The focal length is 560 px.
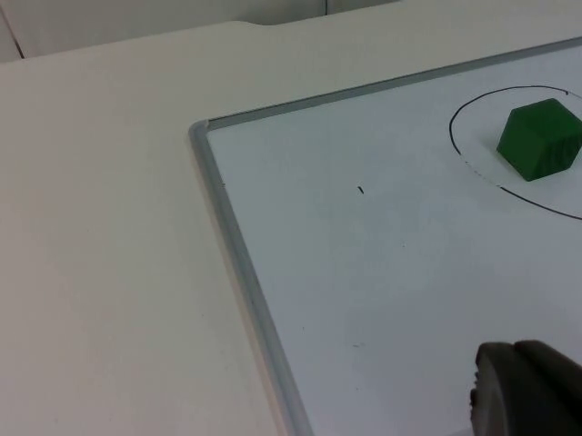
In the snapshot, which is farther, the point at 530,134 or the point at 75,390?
the point at 530,134

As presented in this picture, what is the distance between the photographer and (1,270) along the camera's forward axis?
1.533 feet

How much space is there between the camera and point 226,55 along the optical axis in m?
0.677

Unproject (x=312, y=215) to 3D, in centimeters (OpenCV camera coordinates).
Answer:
(1.6, -1.1, 50.0)

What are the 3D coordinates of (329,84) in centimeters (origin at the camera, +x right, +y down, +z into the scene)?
(4.0, -16.3, 63.6)

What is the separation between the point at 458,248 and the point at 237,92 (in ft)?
1.008

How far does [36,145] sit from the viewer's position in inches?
22.50

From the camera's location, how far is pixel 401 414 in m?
0.379

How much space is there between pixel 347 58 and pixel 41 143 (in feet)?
1.168

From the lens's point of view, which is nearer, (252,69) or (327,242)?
(327,242)

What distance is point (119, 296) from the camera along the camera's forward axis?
44.9 cm

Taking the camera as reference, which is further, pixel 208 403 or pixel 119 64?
pixel 119 64

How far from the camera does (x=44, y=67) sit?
66.4 centimetres

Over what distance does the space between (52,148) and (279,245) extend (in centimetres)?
26.6

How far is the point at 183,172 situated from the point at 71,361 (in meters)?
0.209

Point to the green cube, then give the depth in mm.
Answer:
(541, 138), 489 mm

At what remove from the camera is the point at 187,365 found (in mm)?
407

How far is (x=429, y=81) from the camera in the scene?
0.631 m
